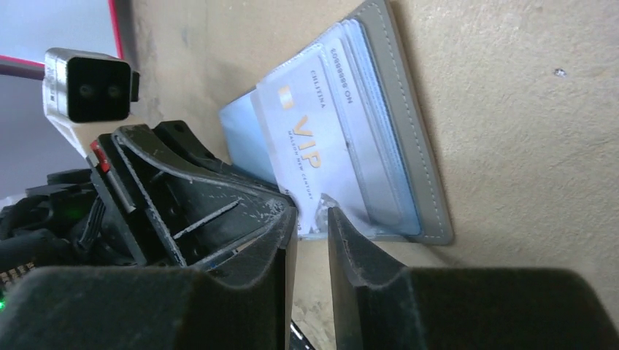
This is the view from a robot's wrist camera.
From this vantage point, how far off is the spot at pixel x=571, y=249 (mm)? 98 mm
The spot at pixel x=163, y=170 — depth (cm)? 18.9 cm
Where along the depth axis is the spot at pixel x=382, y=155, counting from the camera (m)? 0.132 m
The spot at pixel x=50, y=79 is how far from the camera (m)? 0.192 m
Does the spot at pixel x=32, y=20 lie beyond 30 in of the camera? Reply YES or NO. NO
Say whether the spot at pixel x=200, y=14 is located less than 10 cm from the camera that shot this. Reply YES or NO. NO
